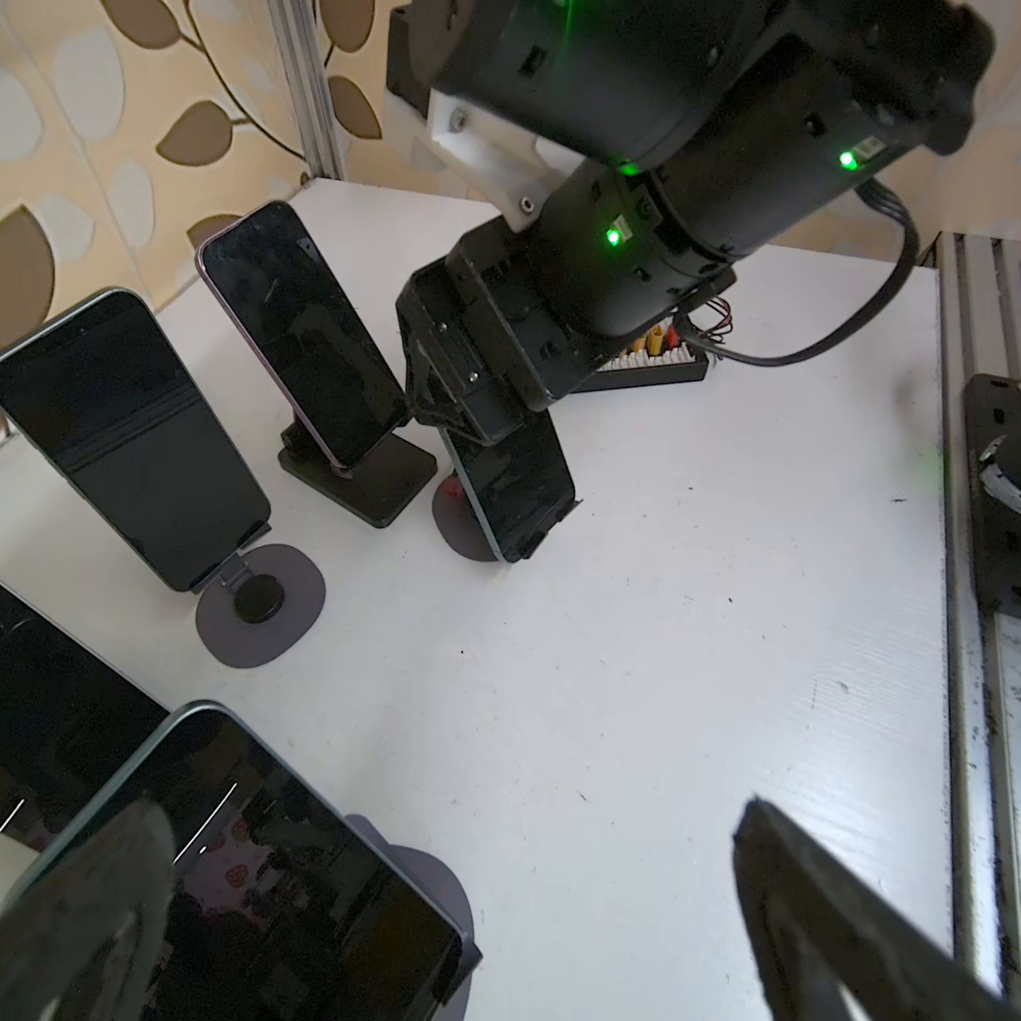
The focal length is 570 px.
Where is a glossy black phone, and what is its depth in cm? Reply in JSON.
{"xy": [260, 264], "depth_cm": 33.3}
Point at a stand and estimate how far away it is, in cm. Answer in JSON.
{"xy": [260, 604], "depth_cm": 37.3}
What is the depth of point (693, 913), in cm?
26.3
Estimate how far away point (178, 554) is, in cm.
31.3
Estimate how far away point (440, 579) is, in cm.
37.8
